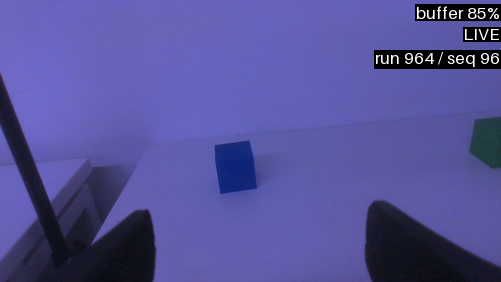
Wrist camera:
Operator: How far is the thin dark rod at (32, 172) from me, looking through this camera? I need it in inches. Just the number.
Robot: 16.9
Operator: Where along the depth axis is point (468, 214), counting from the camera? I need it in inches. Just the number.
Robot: 15.5
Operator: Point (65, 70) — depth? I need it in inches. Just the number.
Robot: 24.0
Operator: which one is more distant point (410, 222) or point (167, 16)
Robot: point (167, 16)
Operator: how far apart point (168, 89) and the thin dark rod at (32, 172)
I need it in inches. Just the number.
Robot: 10.4
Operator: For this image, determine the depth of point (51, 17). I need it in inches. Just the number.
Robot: 22.5
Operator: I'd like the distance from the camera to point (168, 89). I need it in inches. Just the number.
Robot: 24.7
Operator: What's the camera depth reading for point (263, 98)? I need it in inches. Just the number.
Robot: 25.0
